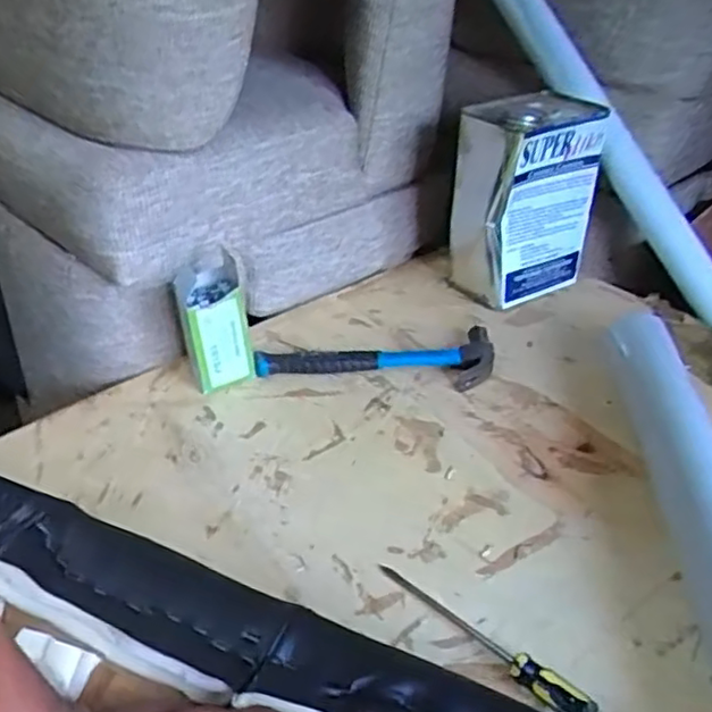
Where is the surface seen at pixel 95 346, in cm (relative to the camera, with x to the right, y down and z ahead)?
(-29.4, -1.0, 81.4)

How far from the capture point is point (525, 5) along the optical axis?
94.0 centimetres

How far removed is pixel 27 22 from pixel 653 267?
79.2 cm

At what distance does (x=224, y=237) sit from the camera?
794 millimetres

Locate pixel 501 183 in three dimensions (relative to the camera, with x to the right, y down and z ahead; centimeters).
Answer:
(16.3, -19.3, 81.9)

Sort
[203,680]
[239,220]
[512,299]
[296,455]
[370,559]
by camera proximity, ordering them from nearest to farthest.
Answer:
[203,680] < [370,559] < [296,455] < [239,220] < [512,299]

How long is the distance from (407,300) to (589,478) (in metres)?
0.347

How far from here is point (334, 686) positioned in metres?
0.406

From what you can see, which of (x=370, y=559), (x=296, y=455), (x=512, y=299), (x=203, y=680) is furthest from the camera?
(x=512, y=299)

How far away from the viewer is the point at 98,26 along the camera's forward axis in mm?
677

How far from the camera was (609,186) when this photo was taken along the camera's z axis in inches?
35.01

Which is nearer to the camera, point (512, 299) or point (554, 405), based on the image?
point (554, 405)

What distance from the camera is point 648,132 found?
2.872 feet

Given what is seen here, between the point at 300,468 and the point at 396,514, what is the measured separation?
108 millimetres

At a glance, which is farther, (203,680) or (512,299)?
(512,299)

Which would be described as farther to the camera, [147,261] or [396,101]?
[396,101]

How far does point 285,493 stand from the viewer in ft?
2.177

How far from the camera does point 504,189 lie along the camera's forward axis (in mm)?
822

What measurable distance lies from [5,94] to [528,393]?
71.1cm

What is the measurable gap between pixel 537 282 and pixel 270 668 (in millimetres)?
623

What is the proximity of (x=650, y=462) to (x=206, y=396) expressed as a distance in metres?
0.449

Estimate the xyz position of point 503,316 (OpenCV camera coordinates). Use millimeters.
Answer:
(178, -48, 878)

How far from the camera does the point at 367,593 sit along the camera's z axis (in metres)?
0.573
